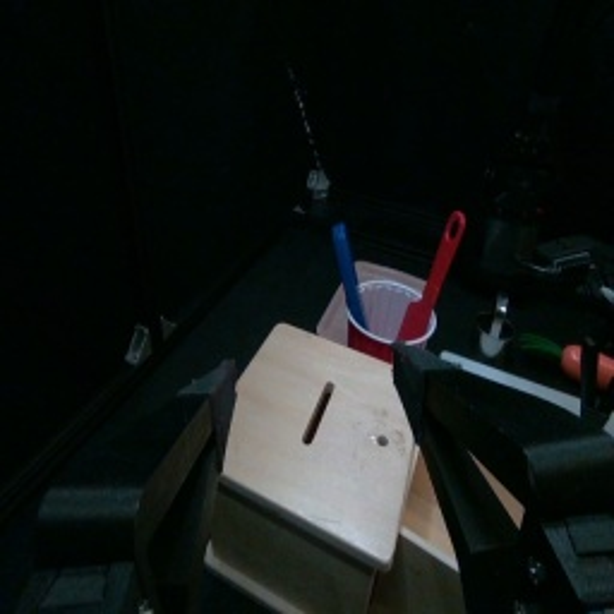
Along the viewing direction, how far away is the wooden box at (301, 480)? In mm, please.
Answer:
250 mm
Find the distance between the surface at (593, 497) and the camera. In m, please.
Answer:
0.072 m
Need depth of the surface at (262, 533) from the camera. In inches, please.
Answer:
10.2 in
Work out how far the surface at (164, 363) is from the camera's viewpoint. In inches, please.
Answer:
19.1 in
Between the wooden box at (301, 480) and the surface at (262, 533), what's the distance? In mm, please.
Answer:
42 mm
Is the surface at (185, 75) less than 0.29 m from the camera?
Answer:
no
